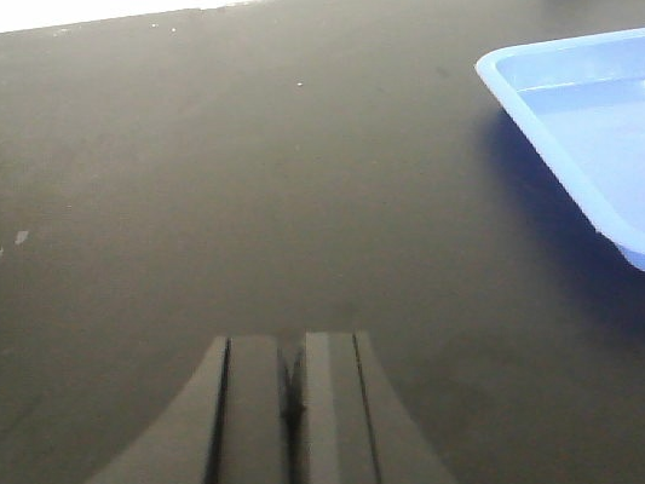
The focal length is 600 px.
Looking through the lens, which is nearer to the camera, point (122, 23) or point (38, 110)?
point (38, 110)

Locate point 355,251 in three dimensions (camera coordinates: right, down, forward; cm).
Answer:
(1.8, 0.5, 33.1)

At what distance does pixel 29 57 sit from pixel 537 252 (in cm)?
60.2

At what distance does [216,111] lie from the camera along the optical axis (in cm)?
49.8

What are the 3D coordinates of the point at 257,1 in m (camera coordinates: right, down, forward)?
(-0.083, -0.305, 0.747)

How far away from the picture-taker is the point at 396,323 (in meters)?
0.285

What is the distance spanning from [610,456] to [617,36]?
338 millimetres

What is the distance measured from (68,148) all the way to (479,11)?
1.417ft

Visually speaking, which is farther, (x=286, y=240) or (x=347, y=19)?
(x=347, y=19)

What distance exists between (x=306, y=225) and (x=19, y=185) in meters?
0.228

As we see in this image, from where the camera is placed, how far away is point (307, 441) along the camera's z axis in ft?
0.275

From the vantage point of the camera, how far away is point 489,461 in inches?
8.91

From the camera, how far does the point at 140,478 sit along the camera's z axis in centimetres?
7.3

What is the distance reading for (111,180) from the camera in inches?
16.59

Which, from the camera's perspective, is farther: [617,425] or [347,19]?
[347,19]

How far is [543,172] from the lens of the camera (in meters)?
0.372

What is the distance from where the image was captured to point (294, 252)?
0.335 metres

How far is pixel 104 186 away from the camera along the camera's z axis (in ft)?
1.365

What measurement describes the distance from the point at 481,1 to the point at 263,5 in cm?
25.8

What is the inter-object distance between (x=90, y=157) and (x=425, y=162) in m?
0.254

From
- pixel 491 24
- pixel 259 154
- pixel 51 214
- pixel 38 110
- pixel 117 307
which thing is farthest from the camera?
pixel 491 24

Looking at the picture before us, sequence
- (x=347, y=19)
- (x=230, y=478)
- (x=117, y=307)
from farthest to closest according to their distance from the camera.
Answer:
(x=347, y=19)
(x=117, y=307)
(x=230, y=478)

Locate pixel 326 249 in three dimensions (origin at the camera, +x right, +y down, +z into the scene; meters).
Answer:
(0.002, 0.004, 0.334)
